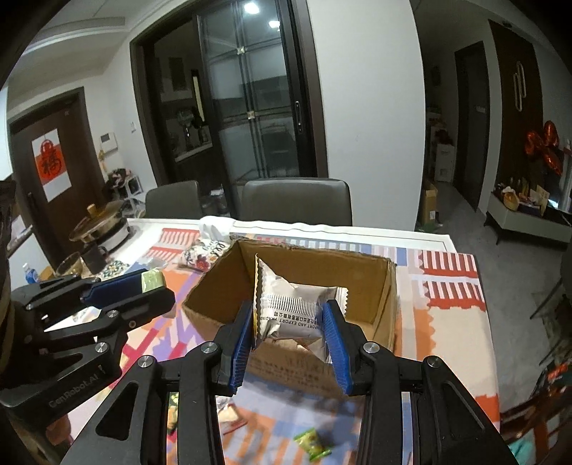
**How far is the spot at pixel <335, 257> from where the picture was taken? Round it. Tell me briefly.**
Looks like 0.29 meters.

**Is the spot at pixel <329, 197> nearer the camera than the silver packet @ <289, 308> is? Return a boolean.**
False

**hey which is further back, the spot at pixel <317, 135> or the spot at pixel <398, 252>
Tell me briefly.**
The spot at pixel <317, 135> sits farther back.

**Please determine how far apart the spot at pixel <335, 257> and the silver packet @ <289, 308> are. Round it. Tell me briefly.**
I get 0.19 meters.

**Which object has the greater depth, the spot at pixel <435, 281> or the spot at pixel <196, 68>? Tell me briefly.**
The spot at pixel <196, 68> is more distant.

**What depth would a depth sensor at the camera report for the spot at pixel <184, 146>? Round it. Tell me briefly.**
The depth is 2.57 meters.

